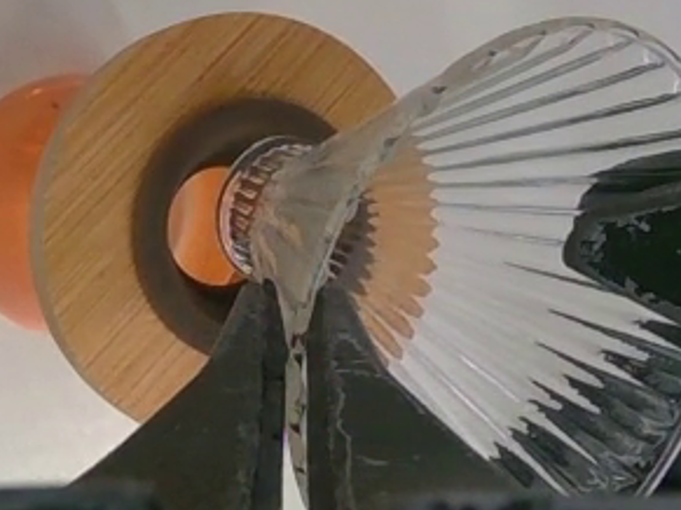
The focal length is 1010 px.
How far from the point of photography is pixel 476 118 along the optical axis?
182mm

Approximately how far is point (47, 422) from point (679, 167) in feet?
0.82

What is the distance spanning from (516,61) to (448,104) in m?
0.01

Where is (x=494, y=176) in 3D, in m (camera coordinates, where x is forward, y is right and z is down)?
(0.189, 0.029, -0.015)

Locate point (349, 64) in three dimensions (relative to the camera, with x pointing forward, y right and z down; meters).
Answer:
(0.241, 0.002, -0.046)

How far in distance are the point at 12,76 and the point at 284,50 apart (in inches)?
5.59

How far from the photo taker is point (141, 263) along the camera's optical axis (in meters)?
0.22

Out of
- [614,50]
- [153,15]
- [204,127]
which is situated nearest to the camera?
[614,50]

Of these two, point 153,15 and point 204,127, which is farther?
point 153,15

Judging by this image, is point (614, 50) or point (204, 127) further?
point (204, 127)

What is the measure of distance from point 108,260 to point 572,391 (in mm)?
99

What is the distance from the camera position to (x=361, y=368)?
108mm

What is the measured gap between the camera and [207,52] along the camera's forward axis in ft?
0.73

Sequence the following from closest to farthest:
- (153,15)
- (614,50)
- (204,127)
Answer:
1. (614,50)
2. (204,127)
3. (153,15)

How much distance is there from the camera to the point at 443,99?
0.577ft

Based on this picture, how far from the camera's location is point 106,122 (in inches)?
8.31

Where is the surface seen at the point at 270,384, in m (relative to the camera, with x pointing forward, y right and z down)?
(0.104, -0.007, 0.013)

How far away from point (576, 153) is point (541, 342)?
0.124ft

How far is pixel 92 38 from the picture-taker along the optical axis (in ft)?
1.14

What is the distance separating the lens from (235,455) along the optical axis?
0.09 meters

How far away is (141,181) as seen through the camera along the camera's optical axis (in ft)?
0.71
